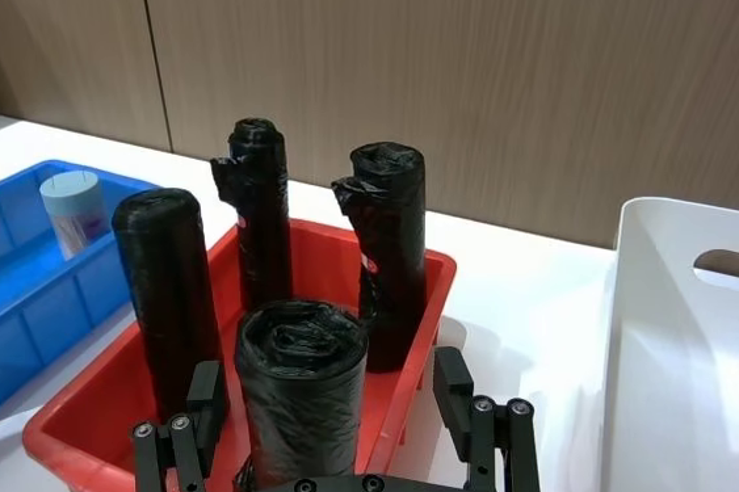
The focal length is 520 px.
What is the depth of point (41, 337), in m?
0.37
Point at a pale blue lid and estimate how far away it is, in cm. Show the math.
Pixel: (74, 211)
Edge pixels: (43, 198), (98, 188)
Size in pixels = √((98 − 43)² + (198 − 188)²) = 56 px
Physical size ≈ 4.6 cm
Distance = focal length × physical size / size in pixels = 520 × 4.6 / 56 = 42.7 cm
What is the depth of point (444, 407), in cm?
14.7
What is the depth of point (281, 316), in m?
0.20
